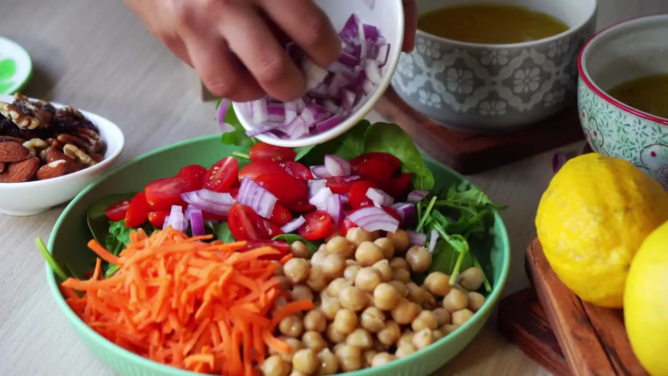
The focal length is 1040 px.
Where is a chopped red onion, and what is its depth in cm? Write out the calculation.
Position in the image: (210, 201)
Edge pixels: (181, 195), (233, 204)
Size in the image = √((233 − 181)² + (204 − 195)²) = 53 px
Actual size ≈ 3.0 cm
Distance = focal length × actual size / size in the image = 1040 × 3.0 / 53 = 58.9 cm
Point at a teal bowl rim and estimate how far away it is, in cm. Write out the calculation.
Position in the image: (181, 372)
Edge pixels: (47, 282), (498, 298)
Size in the image = √((498 − 47)² + (298 − 282)²) = 451 px
Actual size ≈ 21.6 cm
Distance = focal length × actual size / size in the image = 1040 × 21.6 / 451 = 49.8 cm
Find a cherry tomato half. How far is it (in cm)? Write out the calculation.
Position in the image: (250, 225)
Edge pixels: (229, 216), (279, 234)
Size in the image = √((279 − 229)² + (234 − 216)²) = 53 px
Actual size ≈ 2.9 cm
Distance = focal length × actual size / size in the image = 1040 × 2.9 / 53 = 56.9 cm
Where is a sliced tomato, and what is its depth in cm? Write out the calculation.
Position in the image: (284, 187)
Edge pixels: (257, 176), (307, 195)
Size in the image = √((307 − 257)² + (195 − 176)²) = 53 px
Actual size ≈ 3.0 cm
Distance = focal length × actual size / size in the image = 1040 × 3.0 / 53 = 58.9 cm
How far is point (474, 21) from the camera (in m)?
0.663
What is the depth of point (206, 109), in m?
0.730
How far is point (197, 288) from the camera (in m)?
0.494
